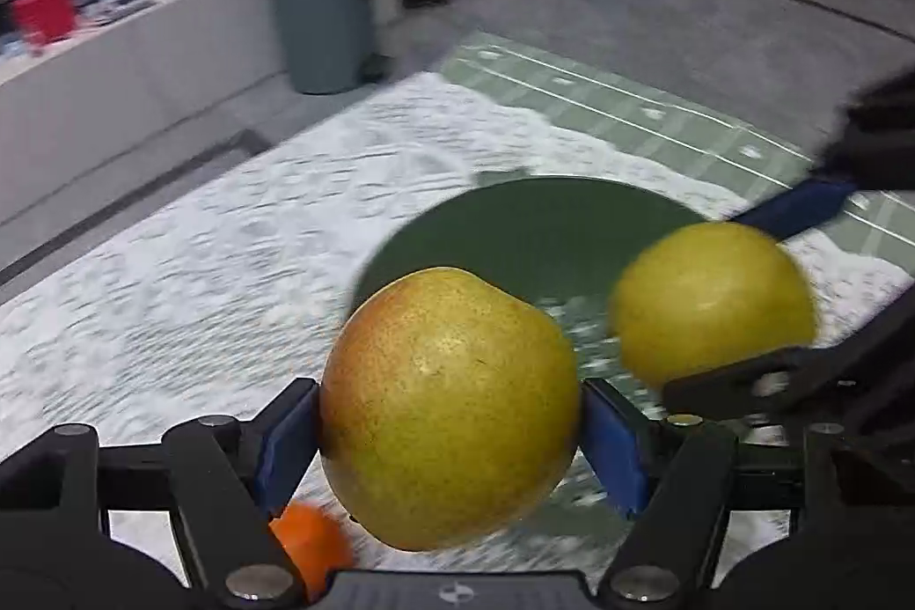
Suppose the orange near (317, 542) and the fruit near (449, 400) were aligned directly in front of the lens, one behind the other. Which would hide the other, the fruit near (449, 400) or the orange near (317, 542)?

the fruit

Suppose a depth-based mist overlay is applied to the picture. Which of the orange near (317, 542) or the fruit near (449, 400) would be hidden less by the mist?

the fruit

Suppose the orange near (317, 542) gets bumped leftward in the photo. Does that move it toward the centre?

no

